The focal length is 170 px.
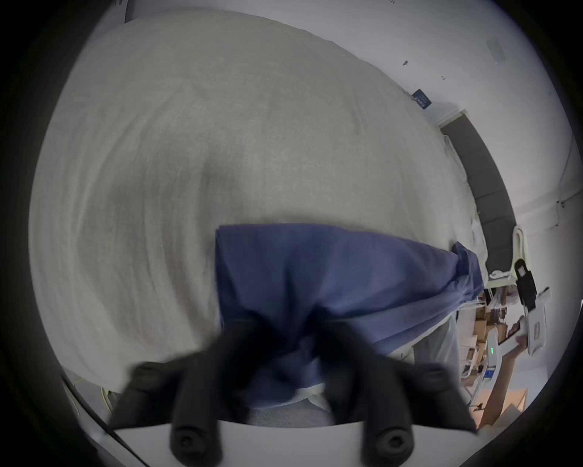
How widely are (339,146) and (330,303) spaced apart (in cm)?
16.9

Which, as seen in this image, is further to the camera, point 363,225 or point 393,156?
point 393,156

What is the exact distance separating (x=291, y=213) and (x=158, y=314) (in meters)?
0.120

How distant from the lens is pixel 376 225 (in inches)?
7.02

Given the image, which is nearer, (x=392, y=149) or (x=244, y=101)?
(x=244, y=101)

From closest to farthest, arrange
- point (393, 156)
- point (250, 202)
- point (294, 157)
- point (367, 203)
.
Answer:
1. point (250, 202)
2. point (294, 157)
3. point (367, 203)
4. point (393, 156)

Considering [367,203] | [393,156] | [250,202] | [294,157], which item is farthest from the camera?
[393,156]

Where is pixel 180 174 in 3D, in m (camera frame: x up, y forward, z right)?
(0.042, 0.101, -0.079)

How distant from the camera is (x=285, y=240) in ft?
0.398

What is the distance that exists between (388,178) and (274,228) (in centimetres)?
19.3

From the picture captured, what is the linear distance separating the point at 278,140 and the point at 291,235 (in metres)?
0.091

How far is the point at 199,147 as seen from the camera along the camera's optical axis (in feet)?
0.363

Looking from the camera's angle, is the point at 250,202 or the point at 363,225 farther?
the point at 363,225

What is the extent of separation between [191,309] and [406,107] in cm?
85.1

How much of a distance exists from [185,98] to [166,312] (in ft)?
0.605

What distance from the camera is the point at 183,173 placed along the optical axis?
103 millimetres

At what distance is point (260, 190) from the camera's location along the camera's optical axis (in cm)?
12.7

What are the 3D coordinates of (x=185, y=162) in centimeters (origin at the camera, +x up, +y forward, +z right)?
(5.3, 10.4, -7.9)

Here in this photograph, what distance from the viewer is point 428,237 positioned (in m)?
0.246

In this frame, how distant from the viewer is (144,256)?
8.2 cm

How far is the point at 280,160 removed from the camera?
141mm

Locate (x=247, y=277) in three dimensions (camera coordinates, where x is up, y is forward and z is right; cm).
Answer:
(-2.8, 10.7, -2.8)

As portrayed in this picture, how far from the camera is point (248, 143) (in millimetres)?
130
